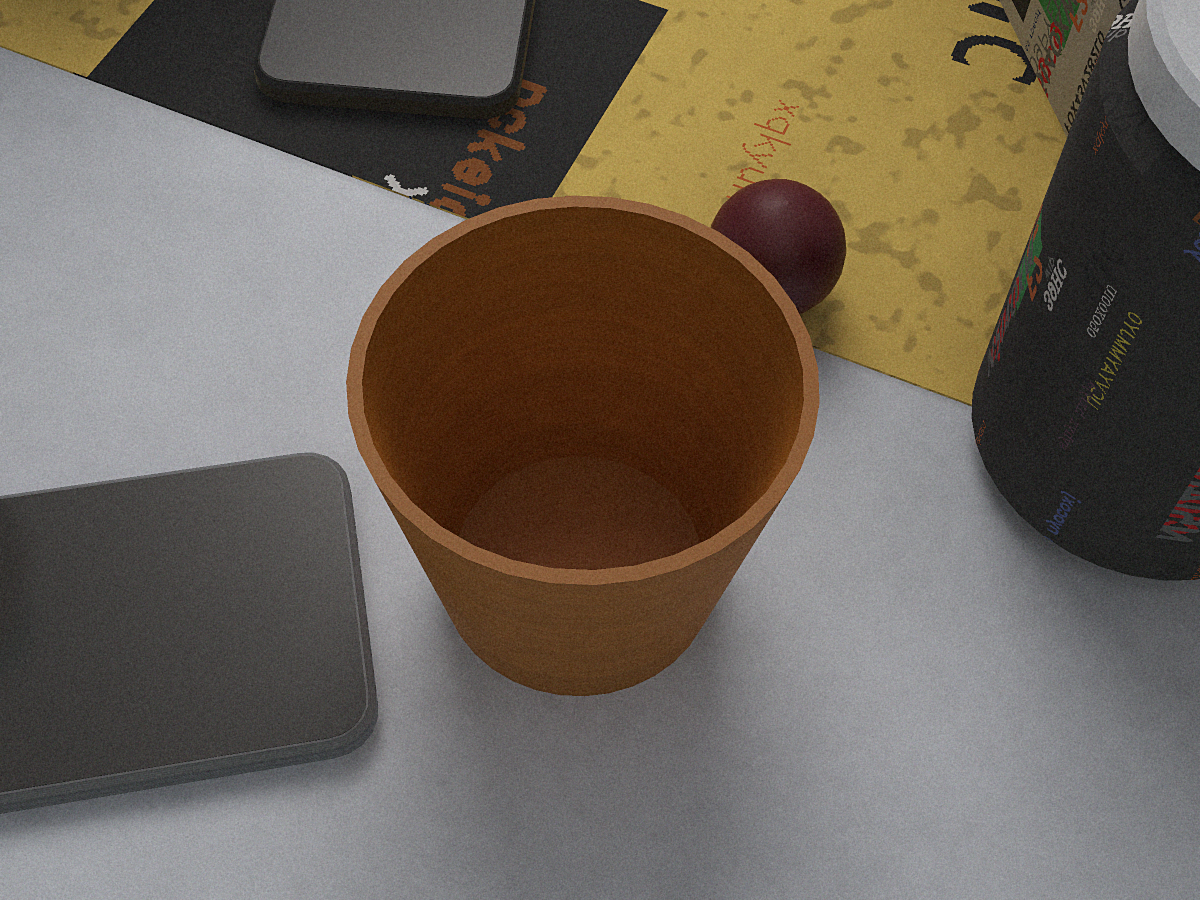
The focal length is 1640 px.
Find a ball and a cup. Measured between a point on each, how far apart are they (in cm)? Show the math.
Ball: at (788, 236), depth ~ 39.2 cm
Cup: at (581, 429), depth ~ 38.5 cm
Gap across the image ~ 6.8 cm
Depth gap = 39.2 - 38.5 = 0.7 cm
Distance = sqrt(gap across the image**2 + depth gap**2) = sqrt(6.8**2 + 0.7**2) = 6.8 cm
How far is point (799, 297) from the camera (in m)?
0.40
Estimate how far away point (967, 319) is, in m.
0.42
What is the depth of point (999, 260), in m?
0.43
